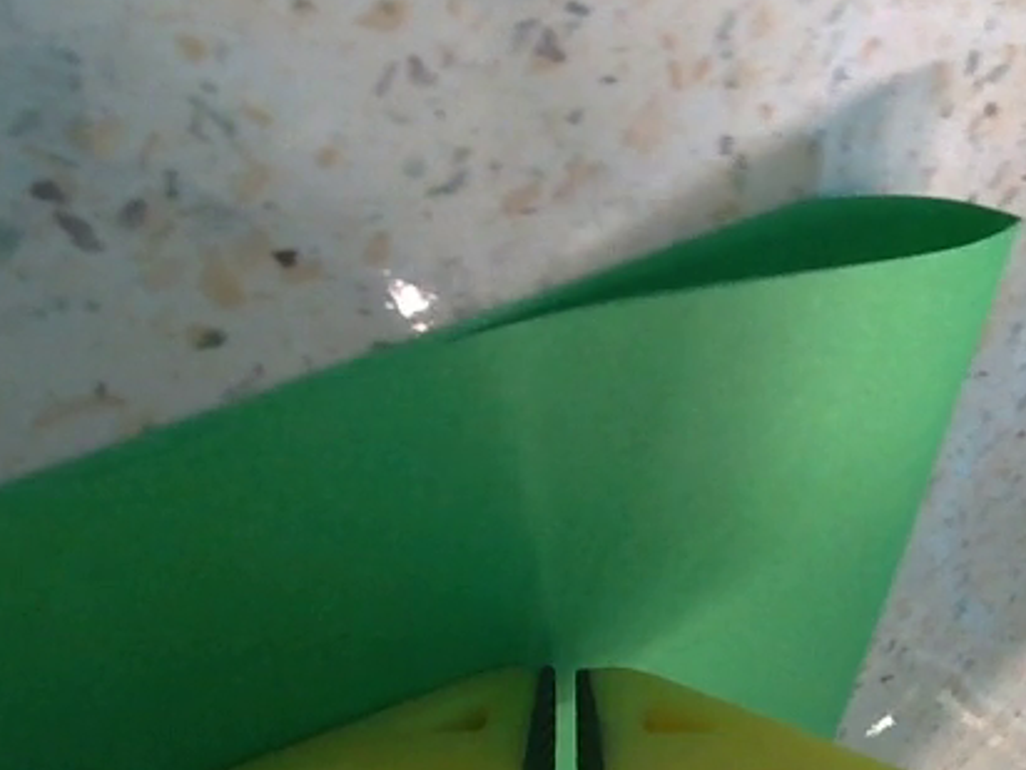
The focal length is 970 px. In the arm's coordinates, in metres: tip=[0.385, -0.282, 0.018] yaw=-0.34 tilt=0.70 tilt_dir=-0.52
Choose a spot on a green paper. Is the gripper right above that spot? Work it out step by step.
Green paper: at (661, 464)
Going straight down, the gripper lands at: (540, 687)
Error right in the picture ≈ 0.010 m
Error up in the picture ≈ 0.026 m
Picture right, in the arm's axes = (cos(yaw), sin(yaw)) = (cos(-0.34), sin(-0.34)) = (0.943, -0.333)
Picture up, in the arm's axes = (-sin(yaw), cos(yaw)) = (0.333, 0.943)
Move = error right × picture right + error up × picture up = 0.010 × (0.943, -0.333) + 0.026 × (0.333, 0.943) = (0.018, 0.021) m
Goal = tip + move = (0.385, -0.282) + (0.018, 0.021) = (0.403, -0.261) m
Length of the move = √(0.018² + 0.021²) = 0.028 m
Lined up (within 0.02 m)? 0.028 ≥ 0.02, so no
